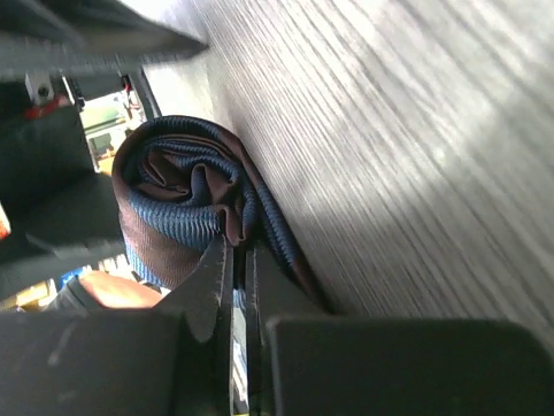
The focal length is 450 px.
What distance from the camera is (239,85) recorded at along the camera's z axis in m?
0.127

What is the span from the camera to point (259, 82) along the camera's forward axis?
109mm

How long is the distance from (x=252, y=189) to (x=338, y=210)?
0.171ft

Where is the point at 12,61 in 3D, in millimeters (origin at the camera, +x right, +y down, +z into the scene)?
(-80, -44, 129)

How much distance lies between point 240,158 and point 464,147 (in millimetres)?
100

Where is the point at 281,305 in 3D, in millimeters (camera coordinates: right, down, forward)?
(1, 19, 89)

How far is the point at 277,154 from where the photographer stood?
117 millimetres

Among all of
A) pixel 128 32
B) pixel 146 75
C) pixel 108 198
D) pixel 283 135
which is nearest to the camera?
pixel 283 135

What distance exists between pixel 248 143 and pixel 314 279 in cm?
4.7

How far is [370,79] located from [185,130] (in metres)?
0.103

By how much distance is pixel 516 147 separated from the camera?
0.045m

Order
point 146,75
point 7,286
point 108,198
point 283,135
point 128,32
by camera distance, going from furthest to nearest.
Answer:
point 146,75 → point 108,198 → point 7,286 → point 128,32 → point 283,135

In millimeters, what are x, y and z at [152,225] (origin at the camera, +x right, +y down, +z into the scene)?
(-40, 6, 141)

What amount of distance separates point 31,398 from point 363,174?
5.9 centimetres

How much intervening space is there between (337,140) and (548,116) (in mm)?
43

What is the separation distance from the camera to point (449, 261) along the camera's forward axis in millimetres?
63

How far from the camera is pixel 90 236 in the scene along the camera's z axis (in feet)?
0.599

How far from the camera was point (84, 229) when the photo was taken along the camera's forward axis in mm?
186

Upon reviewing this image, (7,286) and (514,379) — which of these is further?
(7,286)

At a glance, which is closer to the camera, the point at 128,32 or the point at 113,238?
the point at 128,32

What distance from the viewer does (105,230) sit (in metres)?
0.185

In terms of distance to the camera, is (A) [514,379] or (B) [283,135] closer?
(A) [514,379]

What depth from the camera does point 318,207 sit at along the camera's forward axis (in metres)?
0.103
